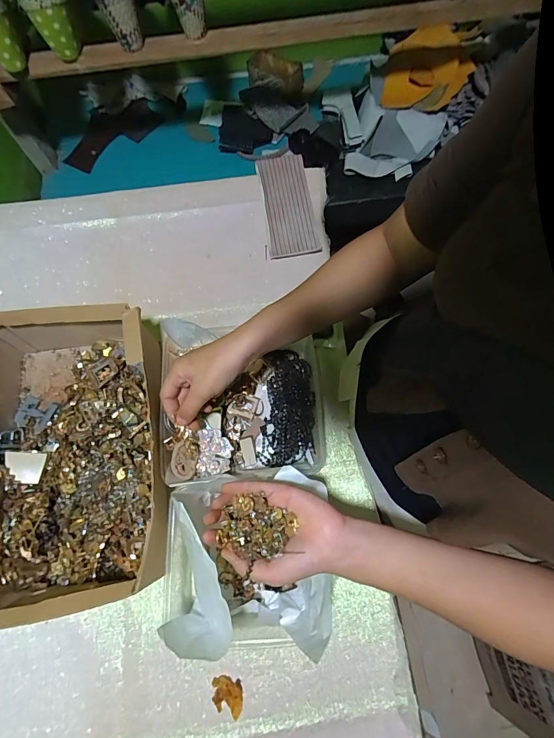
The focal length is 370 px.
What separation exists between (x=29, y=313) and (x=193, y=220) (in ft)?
0.938

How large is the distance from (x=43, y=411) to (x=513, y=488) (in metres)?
0.553

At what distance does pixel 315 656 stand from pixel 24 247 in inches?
26.54

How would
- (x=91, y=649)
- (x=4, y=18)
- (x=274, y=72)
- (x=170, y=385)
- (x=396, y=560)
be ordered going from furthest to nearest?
1. (x=274, y=72)
2. (x=4, y=18)
3. (x=91, y=649)
4. (x=170, y=385)
5. (x=396, y=560)

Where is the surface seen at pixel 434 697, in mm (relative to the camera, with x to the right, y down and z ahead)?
(422, 882, 1001)

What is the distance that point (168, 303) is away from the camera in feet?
1.890

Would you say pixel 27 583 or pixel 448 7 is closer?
pixel 27 583

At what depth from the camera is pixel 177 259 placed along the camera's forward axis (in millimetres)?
593

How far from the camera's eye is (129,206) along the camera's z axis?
606 millimetres

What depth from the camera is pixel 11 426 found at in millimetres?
501

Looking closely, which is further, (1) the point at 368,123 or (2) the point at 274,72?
(2) the point at 274,72

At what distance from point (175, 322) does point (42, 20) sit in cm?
46.0

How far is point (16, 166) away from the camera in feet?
2.614

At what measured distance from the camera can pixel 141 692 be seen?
0.425 meters

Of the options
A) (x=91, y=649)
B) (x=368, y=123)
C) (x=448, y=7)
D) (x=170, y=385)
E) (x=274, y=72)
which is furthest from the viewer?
(x=274, y=72)

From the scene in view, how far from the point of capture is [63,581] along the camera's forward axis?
1.472 feet

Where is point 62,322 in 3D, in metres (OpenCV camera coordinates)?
(-0.271, -0.058, 0.470)

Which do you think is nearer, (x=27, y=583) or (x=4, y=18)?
(x=27, y=583)

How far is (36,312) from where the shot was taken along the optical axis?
0.457 metres

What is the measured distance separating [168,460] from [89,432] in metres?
0.118

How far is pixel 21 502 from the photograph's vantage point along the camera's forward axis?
18.21 inches

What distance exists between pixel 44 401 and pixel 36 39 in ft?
1.950

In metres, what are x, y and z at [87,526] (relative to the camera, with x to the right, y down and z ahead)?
(-0.234, 0.194, 0.459)
